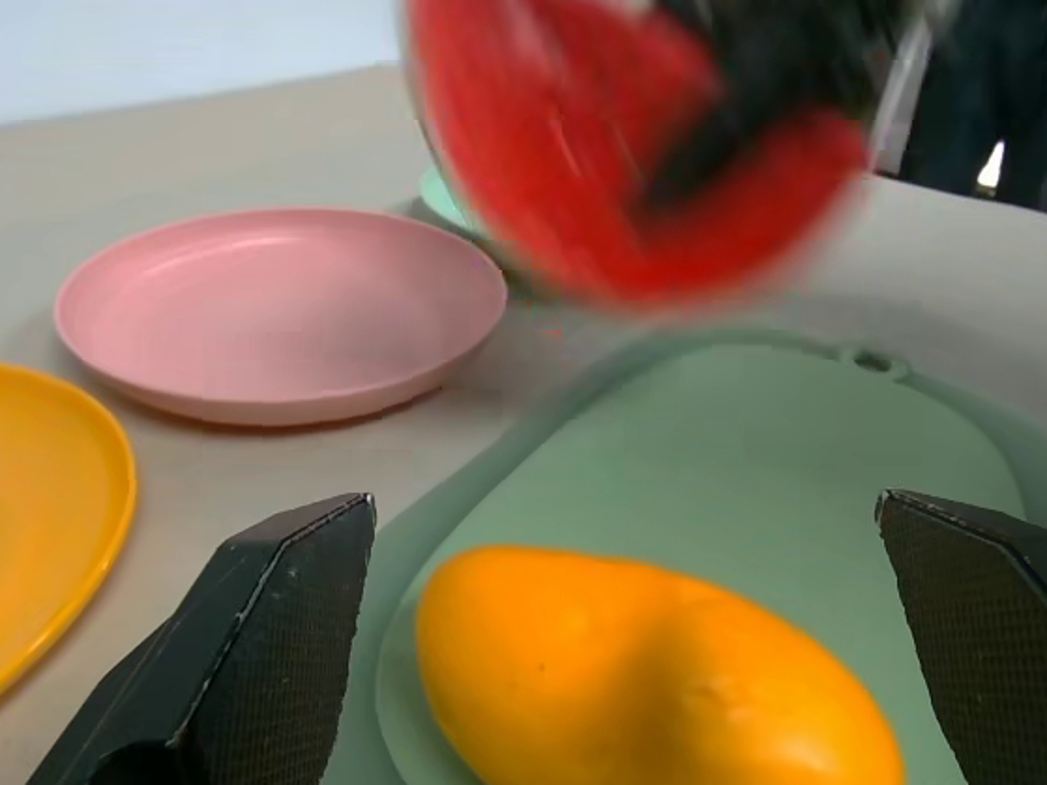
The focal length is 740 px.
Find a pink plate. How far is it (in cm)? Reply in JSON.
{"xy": [280, 310], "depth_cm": 35.0}
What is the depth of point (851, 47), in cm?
20.3
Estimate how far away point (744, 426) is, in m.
0.308
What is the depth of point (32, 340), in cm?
31.7
